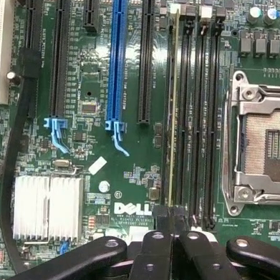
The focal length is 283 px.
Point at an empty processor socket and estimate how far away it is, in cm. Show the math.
Location: (276, 143)
Endpoints: (275, 204), (279, 86)
Size in the image = √((279 - 275)² + (204 - 86)²) = 118 px
Real size ≈ 8.3 cm
Depth = focal length × real size / size in the image = 283 × 8.3 / 118 = 19.9 cm
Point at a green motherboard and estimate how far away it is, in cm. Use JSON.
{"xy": [122, 191], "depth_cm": 20.0}
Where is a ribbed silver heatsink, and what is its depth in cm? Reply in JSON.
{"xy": [47, 206], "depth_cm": 19.0}
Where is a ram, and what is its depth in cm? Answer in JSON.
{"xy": [175, 112], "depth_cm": 19.8}
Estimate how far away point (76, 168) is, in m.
0.196
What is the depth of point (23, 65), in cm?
17.6
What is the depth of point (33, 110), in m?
0.198
